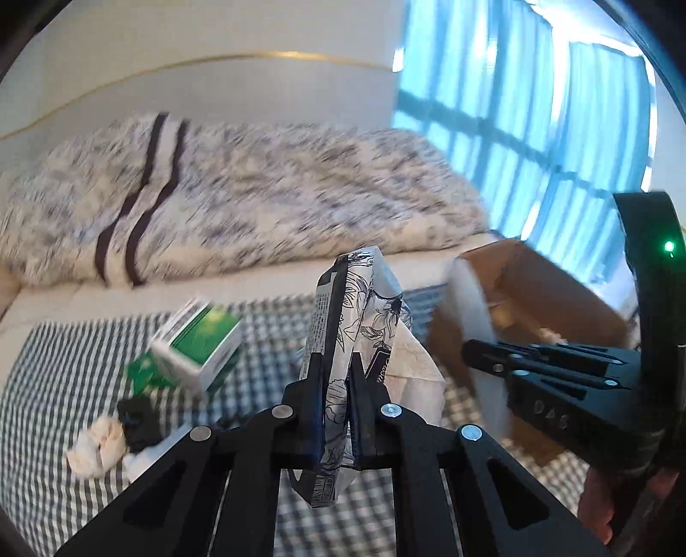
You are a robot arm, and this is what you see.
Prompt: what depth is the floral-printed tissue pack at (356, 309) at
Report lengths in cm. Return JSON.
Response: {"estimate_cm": 11.3}

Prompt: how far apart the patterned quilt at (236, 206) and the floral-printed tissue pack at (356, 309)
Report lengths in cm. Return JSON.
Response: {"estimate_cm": 53.9}

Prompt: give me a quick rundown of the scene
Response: A black gripper is working over a checkered cloth with a few small items scattered on it, including a green-and-white box and some crumpled pieces. An open cardboard box sits on the right. Behind are a folded patterned quilt and bright blue curtains.

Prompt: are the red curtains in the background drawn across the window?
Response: The curtains are blue, not red, and they're drawn across.

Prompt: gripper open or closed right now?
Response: It's closed on a printed packet.

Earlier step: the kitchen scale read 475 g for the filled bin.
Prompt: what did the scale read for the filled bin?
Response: 475 g

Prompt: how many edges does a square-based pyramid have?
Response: 8 edges

